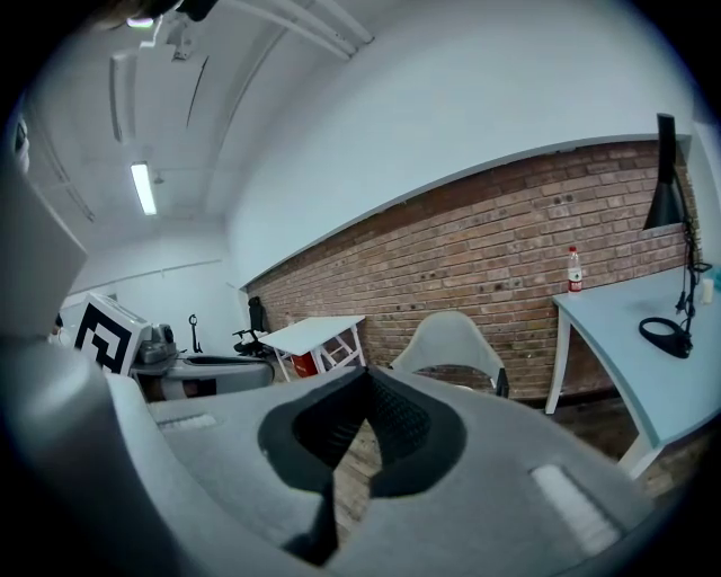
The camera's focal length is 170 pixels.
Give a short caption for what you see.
Gripper view of a room with tables and chairs

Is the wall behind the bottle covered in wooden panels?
No, it's brick

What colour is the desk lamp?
Black

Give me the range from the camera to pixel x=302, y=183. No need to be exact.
1251 mm.

